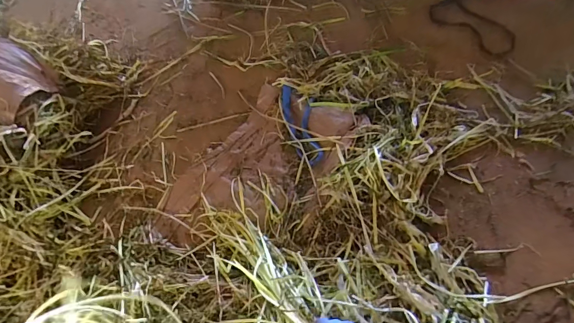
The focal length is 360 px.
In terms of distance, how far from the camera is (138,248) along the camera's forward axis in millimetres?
823

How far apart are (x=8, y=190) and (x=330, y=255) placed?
2.444ft

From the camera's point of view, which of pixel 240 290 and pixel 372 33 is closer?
pixel 240 290

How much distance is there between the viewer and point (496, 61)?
933 mm

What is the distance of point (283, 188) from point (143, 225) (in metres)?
0.347

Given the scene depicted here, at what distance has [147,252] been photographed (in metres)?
0.814

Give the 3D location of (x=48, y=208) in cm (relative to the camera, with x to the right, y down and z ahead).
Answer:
(-57.6, 11.3, 87.3)

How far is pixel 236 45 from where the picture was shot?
1.167 meters

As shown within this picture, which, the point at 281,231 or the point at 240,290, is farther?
the point at 281,231

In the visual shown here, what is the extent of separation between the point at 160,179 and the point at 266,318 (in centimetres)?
48.4

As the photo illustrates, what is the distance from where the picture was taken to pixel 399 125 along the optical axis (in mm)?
851

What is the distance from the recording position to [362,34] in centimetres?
110.0

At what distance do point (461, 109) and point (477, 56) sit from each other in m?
0.182

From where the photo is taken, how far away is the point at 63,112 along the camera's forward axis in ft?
3.154

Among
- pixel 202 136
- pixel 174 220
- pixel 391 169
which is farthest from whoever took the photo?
pixel 202 136

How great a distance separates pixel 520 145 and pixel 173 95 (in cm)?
94.3

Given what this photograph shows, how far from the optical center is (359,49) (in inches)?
41.49

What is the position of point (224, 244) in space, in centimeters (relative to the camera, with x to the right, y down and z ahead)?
(-13.7, 18.1, 79.4)

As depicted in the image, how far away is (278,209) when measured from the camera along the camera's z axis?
827 mm

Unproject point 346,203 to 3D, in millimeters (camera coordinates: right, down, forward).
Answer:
(125, 88, 759)

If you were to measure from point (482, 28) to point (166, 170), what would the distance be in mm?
943

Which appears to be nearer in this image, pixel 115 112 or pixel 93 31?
pixel 115 112

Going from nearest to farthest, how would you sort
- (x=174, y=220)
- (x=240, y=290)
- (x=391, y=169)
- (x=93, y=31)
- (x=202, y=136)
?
(x=240, y=290) < (x=391, y=169) < (x=174, y=220) < (x=202, y=136) < (x=93, y=31)
